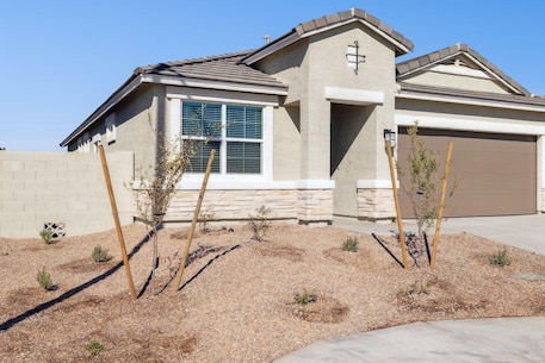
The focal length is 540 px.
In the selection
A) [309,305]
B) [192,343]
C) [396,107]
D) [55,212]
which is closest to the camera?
[192,343]

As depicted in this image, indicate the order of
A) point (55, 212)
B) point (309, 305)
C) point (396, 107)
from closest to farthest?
point (309, 305) < point (55, 212) < point (396, 107)

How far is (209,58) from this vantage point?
1723cm

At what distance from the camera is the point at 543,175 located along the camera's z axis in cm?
1804

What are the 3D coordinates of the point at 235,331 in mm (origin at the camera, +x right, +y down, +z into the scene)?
(-455, 1868, 6802)

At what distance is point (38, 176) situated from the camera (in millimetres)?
13275

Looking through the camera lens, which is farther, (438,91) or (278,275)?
(438,91)

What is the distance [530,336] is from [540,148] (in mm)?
13338

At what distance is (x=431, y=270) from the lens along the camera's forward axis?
31.7ft

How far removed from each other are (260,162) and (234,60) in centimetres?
495

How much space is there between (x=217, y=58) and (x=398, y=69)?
19.0 ft

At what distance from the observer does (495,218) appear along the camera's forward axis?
16873 mm

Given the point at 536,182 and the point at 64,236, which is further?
the point at 536,182

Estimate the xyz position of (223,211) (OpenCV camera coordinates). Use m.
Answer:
(-1.23, 0.75, 13.81)

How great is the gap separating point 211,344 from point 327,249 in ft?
15.8

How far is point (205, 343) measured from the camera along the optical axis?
6480 mm

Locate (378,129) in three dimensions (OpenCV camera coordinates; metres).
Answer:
(2.90, -1.43, 14.65)

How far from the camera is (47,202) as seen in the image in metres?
13.3

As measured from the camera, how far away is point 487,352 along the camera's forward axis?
6009mm

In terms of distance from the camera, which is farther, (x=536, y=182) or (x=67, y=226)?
(x=536, y=182)

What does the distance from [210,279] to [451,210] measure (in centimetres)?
1009

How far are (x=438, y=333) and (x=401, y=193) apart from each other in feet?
30.6

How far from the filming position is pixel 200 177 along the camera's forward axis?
13.7 metres
